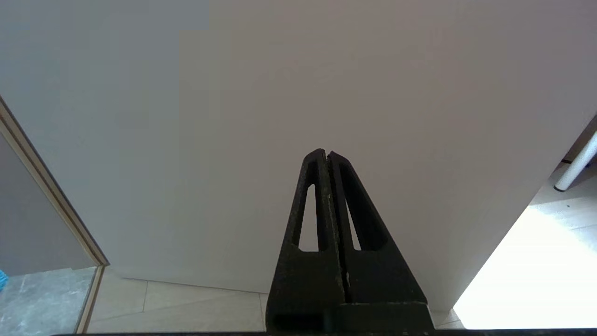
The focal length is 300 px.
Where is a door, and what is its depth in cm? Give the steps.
Location: (232, 116)
Endpoints: (41, 155), (563, 155)
Apparent size = 563 - 41 = 522 px
Actual size ≈ 92.0 cm
Depth = focal length · actual size / apparent size = 300 · 92.0 / 522 = 52.9 cm
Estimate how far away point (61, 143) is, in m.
0.56
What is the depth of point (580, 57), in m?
0.38
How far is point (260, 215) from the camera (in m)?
0.65
